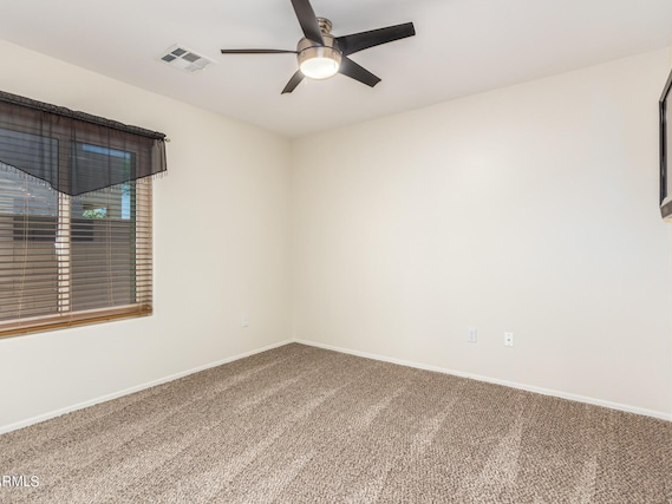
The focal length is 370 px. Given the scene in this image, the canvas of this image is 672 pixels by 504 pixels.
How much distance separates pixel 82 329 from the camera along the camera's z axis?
105 inches

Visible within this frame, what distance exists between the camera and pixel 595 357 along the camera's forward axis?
8.89ft

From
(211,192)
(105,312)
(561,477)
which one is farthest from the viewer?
(211,192)

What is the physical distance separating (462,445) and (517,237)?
1692mm

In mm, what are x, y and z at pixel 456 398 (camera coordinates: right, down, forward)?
(922, 1119, 2815)

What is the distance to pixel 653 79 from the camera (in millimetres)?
2510

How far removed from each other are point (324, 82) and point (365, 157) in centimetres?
108

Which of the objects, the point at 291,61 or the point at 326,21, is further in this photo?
the point at 291,61

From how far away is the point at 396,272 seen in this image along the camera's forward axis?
3677mm

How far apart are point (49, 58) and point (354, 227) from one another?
111 inches

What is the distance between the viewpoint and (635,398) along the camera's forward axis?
2.58m

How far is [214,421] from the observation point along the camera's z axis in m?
2.44

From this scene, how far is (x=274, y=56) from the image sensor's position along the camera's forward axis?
2.53 m

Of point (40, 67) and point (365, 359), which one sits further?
point (365, 359)

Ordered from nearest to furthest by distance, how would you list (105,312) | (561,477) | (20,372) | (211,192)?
1. (561,477)
2. (20,372)
3. (105,312)
4. (211,192)

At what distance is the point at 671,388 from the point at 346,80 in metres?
3.16

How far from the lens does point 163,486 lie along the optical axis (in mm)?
1786

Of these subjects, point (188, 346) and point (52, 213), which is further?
point (188, 346)

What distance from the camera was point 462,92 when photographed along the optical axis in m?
3.16

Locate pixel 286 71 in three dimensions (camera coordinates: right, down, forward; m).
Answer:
(-0.37, -1.36, 2.76)

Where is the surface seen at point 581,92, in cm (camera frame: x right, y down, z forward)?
(182, -118, 274)

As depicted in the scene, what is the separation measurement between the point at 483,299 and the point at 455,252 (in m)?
0.48

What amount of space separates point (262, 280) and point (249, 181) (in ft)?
3.62
